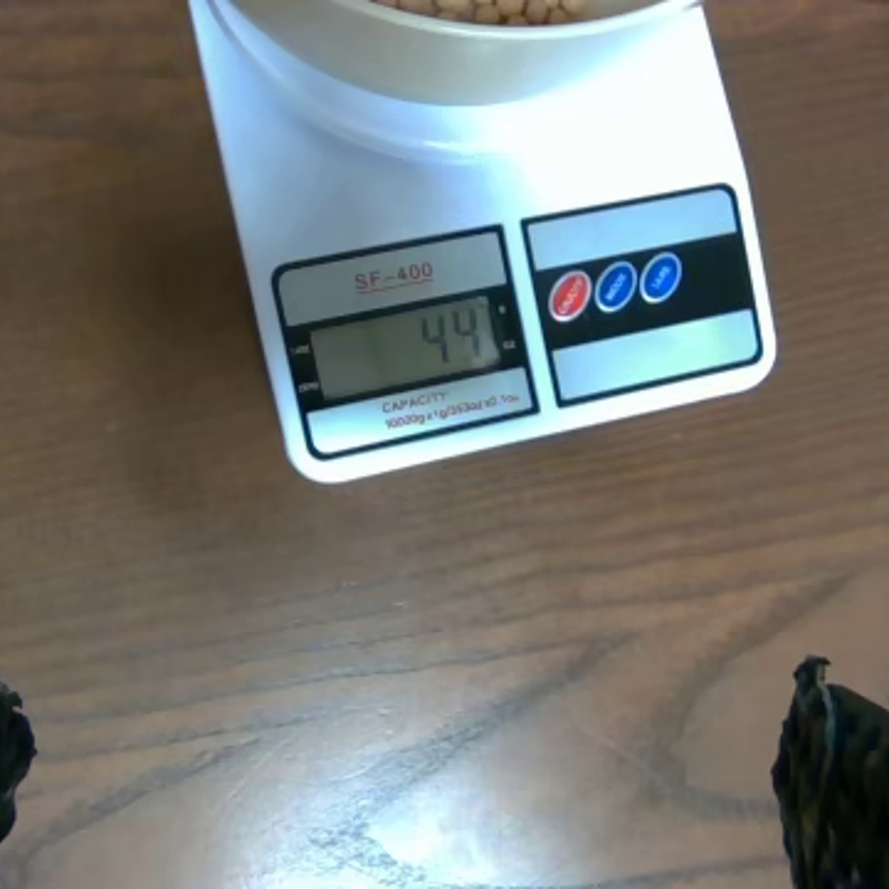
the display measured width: 1.9 centimeters
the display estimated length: 5.0 centimeters
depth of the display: 22.5 centimeters
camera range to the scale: 23.0 centimeters
